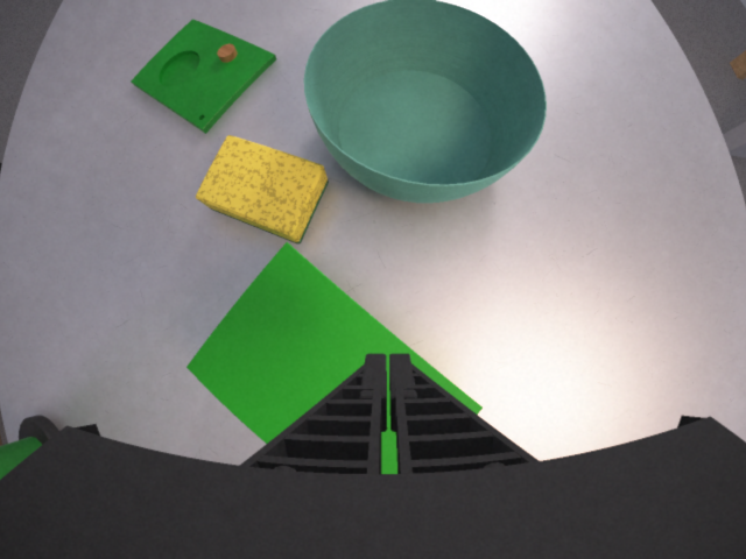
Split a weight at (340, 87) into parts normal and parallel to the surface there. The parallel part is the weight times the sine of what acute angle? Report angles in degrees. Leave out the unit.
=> 69
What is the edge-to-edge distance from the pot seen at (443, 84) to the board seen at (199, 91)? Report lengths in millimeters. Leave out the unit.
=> 88
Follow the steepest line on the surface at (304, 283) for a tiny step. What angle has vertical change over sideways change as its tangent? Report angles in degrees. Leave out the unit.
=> 0
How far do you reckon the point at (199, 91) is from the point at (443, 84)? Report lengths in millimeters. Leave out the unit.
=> 240
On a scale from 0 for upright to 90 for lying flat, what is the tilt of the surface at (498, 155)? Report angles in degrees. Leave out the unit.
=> 22
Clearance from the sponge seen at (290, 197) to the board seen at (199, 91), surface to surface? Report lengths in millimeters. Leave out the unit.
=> 45
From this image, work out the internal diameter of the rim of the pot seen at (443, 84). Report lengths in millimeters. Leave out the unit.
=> 171
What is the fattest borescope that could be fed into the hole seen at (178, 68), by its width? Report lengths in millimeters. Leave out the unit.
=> 51
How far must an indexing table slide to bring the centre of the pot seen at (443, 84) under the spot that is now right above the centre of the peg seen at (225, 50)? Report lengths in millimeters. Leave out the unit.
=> 213
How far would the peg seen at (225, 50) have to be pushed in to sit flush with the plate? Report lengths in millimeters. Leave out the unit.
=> 9
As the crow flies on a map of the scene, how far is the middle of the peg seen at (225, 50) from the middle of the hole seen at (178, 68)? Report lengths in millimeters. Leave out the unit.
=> 60
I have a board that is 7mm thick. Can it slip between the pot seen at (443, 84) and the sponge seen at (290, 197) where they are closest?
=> yes
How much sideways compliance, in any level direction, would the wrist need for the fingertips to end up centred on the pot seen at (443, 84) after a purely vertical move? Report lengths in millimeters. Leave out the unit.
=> 187
